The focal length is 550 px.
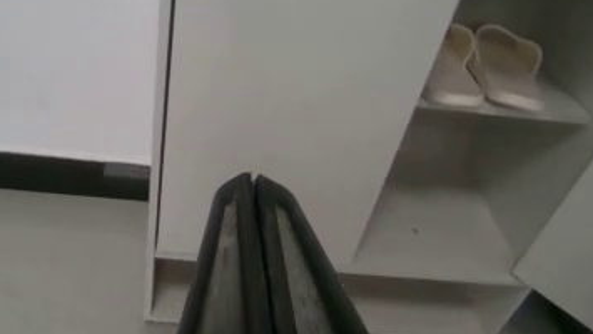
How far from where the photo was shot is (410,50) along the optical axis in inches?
22.97

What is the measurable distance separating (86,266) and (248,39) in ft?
1.748

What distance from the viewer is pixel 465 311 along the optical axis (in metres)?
0.967

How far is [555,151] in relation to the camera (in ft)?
2.741

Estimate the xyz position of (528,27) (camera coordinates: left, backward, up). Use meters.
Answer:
(-0.349, -0.931, 0.212)

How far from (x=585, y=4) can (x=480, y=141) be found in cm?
27.4

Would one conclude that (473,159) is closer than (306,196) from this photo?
No

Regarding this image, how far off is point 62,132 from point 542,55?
30.40 inches

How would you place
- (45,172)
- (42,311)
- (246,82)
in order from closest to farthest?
(246,82)
(42,311)
(45,172)

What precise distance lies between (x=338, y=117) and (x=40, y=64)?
0.517m

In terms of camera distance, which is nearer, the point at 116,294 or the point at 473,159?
the point at 116,294

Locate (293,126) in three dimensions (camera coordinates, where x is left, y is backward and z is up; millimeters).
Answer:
(7, -611, 44)

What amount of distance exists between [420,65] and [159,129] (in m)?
0.277

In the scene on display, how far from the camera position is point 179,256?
2.290 feet

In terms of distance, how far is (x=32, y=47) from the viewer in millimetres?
823

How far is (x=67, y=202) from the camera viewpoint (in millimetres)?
956

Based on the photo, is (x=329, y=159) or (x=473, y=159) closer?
(x=329, y=159)

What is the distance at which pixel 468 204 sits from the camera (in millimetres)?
971

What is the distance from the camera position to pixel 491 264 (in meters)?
0.869

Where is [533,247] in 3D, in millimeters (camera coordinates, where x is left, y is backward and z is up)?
(-328, -824, -116)

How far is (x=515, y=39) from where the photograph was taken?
0.827 metres

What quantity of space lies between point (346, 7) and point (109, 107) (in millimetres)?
514

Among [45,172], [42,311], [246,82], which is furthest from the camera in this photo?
[45,172]
